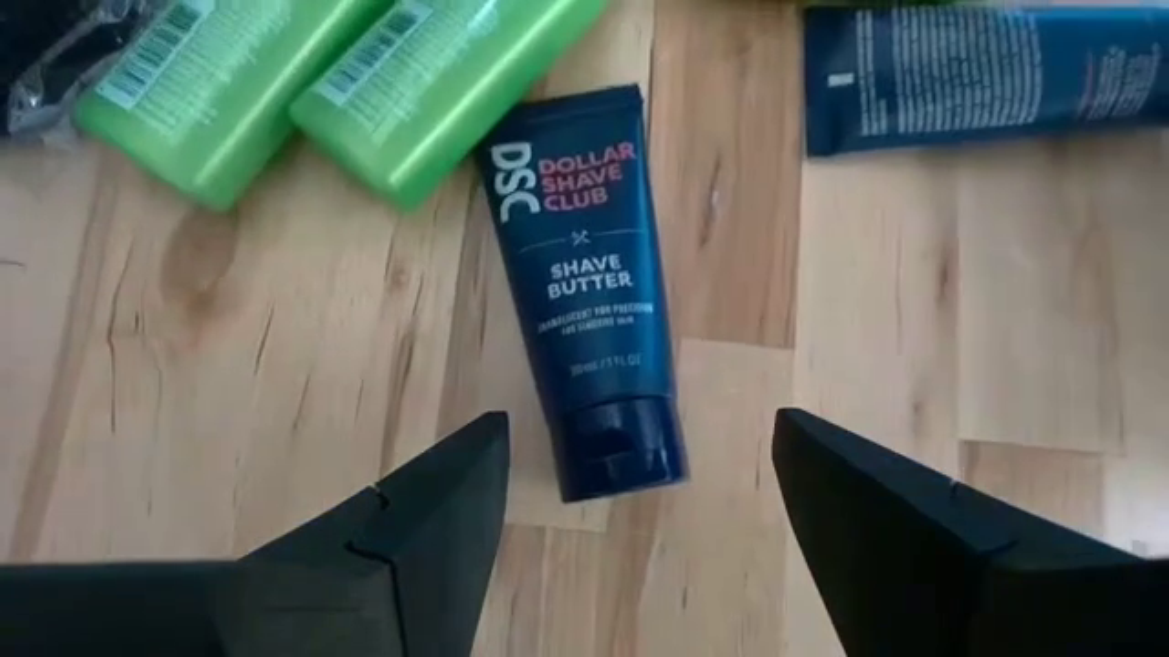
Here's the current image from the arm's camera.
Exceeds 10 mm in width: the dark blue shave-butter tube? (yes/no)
yes
